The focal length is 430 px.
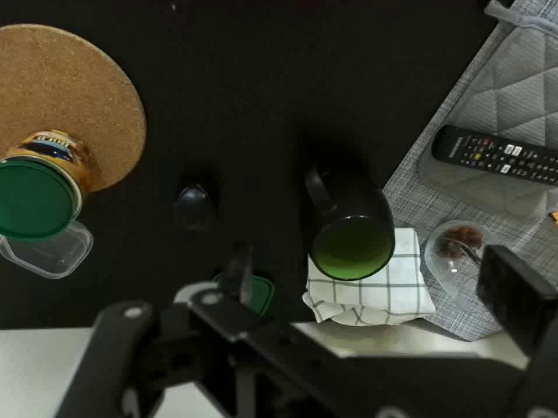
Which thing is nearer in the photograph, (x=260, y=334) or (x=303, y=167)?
(x=260, y=334)

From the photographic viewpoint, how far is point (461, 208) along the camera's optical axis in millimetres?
554

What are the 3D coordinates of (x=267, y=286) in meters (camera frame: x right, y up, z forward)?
(-0.017, -0.111, 0.610)

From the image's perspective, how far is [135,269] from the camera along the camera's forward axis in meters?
0.579

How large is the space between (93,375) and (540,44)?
1.629ft

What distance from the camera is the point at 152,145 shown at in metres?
0.475

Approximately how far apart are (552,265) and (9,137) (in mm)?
723

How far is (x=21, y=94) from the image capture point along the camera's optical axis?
1.404ft

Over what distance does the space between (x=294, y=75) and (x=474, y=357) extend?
38.4 cm

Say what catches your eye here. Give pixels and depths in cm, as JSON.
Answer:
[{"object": "checked cloth", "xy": [373, 291], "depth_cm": 54.6}]

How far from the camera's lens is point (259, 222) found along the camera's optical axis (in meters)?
0.549

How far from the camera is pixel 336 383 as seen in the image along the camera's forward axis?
0.077 meters

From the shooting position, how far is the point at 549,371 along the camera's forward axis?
0.267 ft

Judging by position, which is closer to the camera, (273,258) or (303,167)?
(303,167)

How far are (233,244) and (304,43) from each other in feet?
0.886

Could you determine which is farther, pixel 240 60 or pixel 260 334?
pixel 240 60

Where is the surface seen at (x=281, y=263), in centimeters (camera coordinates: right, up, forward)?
(0.4, -7.7, 59.3)

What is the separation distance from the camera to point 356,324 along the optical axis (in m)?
0.597
